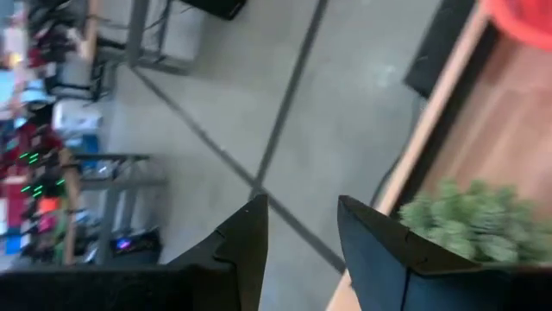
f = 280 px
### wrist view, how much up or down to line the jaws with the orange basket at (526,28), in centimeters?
7.7 cm up in the tool frame.

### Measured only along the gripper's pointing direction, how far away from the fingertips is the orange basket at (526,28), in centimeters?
That'd be 14.9 cm.

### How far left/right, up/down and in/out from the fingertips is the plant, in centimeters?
Travel 17.2 cm right, 8.5 cm down and 12.2 cm forward.

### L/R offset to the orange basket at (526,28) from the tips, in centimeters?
My estimate is 18.9 cm right.

